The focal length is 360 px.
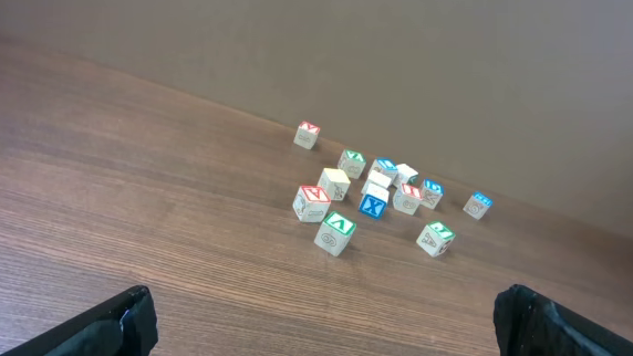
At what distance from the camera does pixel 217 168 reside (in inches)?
17.49

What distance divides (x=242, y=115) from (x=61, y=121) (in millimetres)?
248

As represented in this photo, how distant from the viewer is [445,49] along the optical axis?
1.800ft

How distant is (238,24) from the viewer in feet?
1.776

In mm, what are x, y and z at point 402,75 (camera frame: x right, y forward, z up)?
(139, 574, 165)

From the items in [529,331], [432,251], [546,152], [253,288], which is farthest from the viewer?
[546,152]

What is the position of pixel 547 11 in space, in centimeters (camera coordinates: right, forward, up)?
(34.2, 51.3, 24.7)

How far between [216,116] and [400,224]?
12.58 inches

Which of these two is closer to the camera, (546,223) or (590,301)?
(590,301)

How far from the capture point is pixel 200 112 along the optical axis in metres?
0.557

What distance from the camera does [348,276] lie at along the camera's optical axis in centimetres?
35.9

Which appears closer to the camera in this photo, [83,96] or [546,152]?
[83,96]

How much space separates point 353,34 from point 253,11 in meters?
0.151

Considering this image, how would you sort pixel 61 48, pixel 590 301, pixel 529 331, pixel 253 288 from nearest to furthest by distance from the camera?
pixel 529 331 < pixel 253 288 < pixel 590 301 < pixel 61 48

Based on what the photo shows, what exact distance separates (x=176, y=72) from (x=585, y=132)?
0.711 meters

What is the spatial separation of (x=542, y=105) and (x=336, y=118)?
352 mm

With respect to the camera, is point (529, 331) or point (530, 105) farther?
point (530, 105)

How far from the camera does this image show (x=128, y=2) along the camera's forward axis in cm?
53.0

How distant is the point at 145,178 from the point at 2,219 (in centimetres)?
12.0

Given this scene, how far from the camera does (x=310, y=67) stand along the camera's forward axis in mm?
573

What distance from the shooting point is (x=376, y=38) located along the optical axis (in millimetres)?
544

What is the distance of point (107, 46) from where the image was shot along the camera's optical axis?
56.5 centimetres

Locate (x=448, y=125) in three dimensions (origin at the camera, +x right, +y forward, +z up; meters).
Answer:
(0.231, 0.617, 0.092)
